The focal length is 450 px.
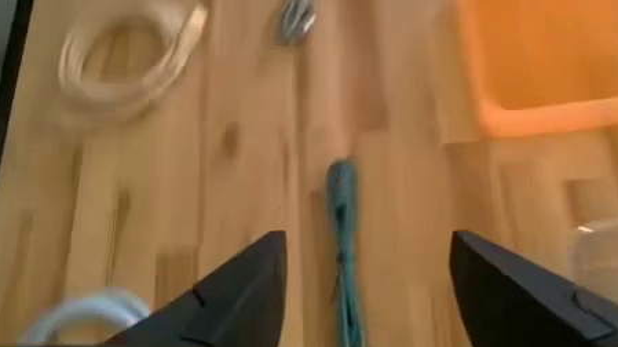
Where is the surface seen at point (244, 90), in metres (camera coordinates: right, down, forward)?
(-0.064, -0.083, 0.450)

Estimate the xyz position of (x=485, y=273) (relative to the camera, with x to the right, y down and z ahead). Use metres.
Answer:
(0.034, 0.019, 0.085)

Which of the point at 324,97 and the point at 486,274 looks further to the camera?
the point at 324,97

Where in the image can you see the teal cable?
(346, 262)

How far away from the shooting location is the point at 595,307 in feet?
0.21

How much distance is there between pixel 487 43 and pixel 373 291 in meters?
0.25

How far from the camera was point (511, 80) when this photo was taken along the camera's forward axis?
1.295 feet

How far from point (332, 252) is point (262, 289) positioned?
0.30m

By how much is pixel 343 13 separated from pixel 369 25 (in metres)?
0.03

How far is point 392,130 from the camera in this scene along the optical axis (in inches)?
15.93

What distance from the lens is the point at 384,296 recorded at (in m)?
0.36

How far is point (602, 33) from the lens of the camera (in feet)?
1.28

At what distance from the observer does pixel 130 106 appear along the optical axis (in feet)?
1.50

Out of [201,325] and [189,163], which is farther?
[189,163]

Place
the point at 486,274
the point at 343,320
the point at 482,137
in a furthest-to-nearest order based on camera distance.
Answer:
the point at 482,137
the point at 343,320
the point at 486,274

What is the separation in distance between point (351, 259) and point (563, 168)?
194 mm

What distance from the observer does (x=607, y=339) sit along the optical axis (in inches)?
2.20

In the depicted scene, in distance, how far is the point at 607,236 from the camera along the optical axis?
0.34 meters
